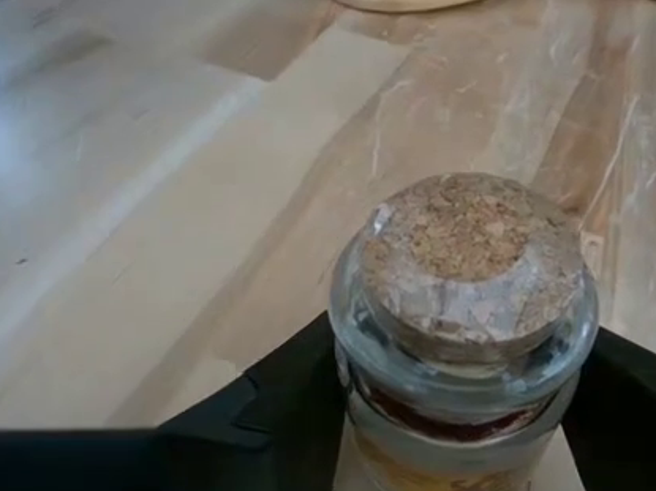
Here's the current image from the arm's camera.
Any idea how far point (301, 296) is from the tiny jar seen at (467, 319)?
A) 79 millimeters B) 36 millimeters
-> A
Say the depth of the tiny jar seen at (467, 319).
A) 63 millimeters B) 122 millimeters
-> A
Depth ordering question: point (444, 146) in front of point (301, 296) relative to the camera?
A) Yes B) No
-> B
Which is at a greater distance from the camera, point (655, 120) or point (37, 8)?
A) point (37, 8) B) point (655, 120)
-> A
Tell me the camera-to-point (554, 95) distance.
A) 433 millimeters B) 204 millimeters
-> B
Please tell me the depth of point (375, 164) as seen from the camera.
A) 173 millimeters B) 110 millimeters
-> A
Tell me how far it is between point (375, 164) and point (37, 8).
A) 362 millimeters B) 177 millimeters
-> B
